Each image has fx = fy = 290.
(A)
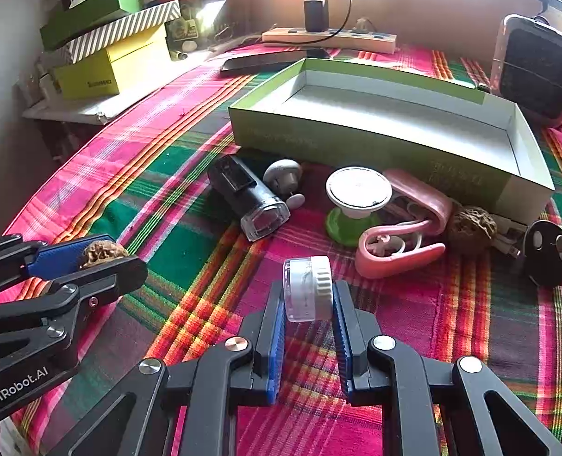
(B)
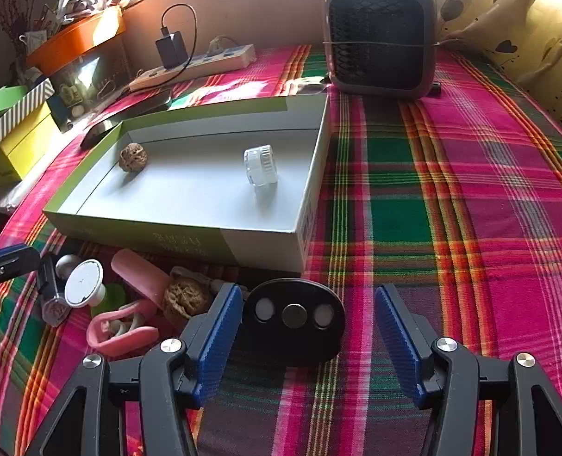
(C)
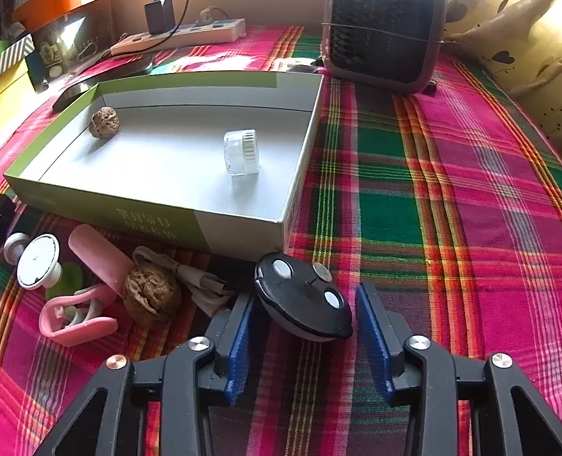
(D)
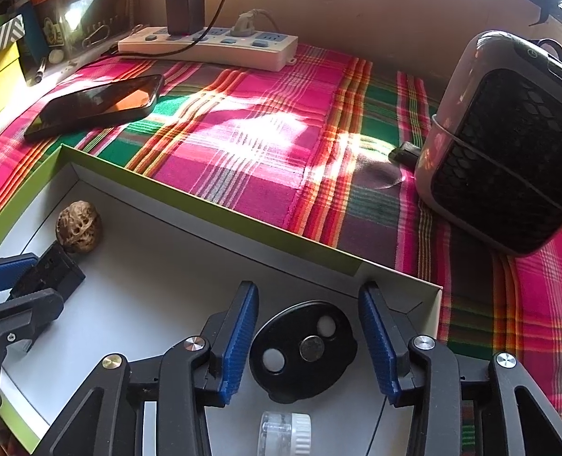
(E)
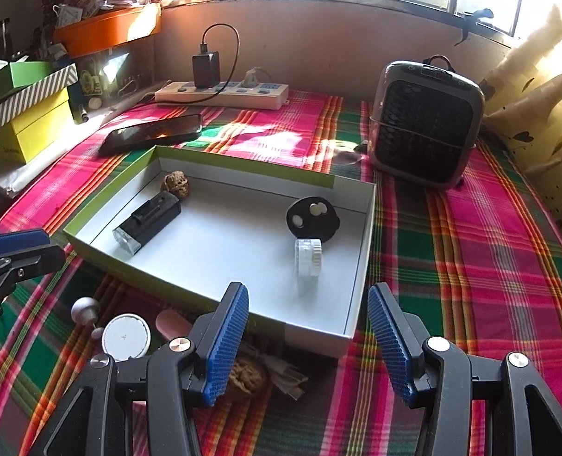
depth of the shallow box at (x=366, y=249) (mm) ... 195
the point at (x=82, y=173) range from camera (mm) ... 323
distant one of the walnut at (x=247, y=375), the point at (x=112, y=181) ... point at (x=112, y=181)
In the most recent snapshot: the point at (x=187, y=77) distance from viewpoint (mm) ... 610
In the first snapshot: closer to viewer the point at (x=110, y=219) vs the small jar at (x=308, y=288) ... small jar at (x=308, y=288)
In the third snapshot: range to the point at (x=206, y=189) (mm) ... 171
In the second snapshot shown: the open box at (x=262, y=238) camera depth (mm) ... 133
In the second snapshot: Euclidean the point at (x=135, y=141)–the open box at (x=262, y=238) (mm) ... 259
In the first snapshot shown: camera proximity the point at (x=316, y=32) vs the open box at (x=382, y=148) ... open box at (x=382, y=148)
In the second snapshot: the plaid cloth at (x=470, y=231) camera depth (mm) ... 148
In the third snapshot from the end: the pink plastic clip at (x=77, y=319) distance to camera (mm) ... 109
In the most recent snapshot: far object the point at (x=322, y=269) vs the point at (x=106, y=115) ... point at (x=106, y=115)
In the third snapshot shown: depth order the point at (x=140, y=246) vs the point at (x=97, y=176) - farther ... point at (x=97, y=176)
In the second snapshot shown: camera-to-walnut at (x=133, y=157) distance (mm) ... 242
